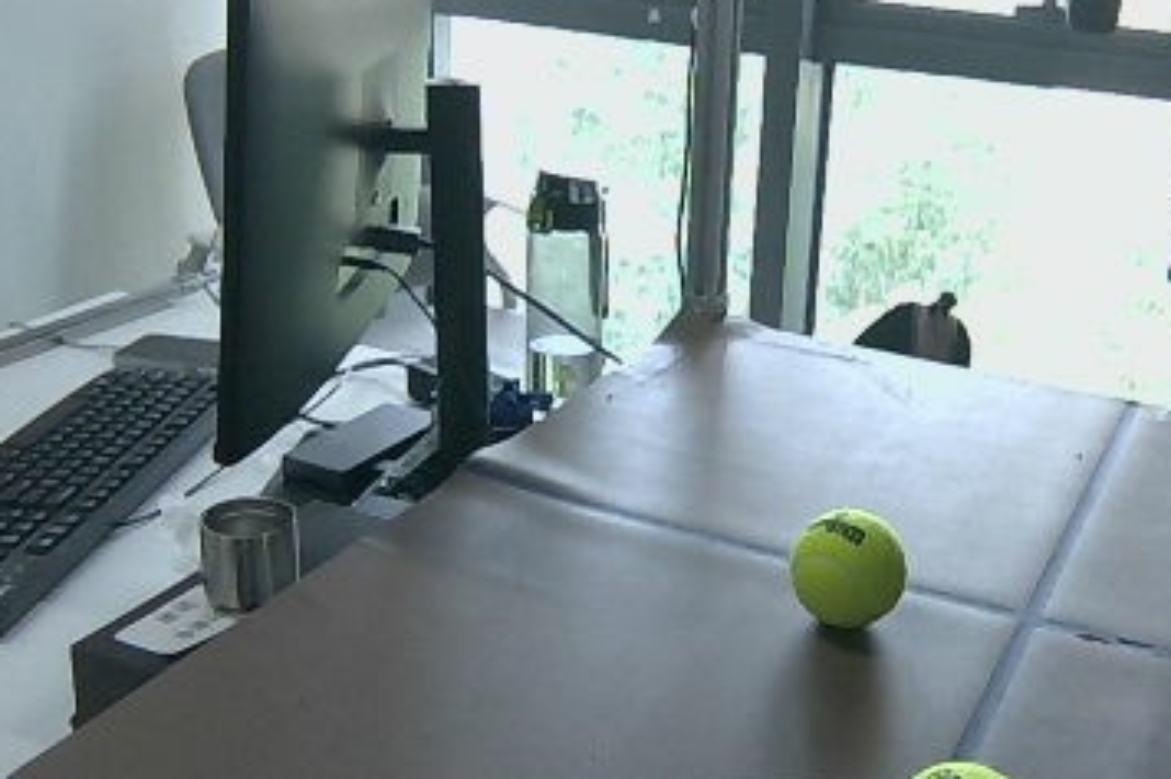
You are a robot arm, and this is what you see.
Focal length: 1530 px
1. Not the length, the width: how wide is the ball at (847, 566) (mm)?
65 mm
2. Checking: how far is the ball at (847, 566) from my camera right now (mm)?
857 mm
